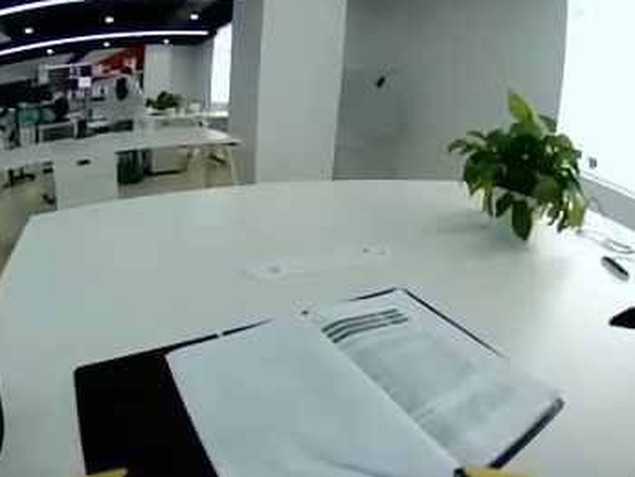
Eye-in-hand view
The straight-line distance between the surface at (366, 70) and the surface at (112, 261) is 3.45 m.
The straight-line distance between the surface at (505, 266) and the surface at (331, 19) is 2.77 m.
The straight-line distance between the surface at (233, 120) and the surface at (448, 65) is 1.83 m.
